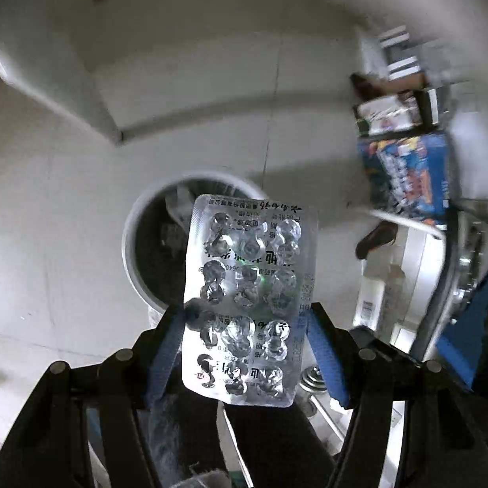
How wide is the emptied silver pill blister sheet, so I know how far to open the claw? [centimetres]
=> Somewhere near 6.5 centimetres.
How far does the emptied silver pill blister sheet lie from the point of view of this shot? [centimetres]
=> The emptied silver pill blister sheet sits about 12.3 centimetres away.
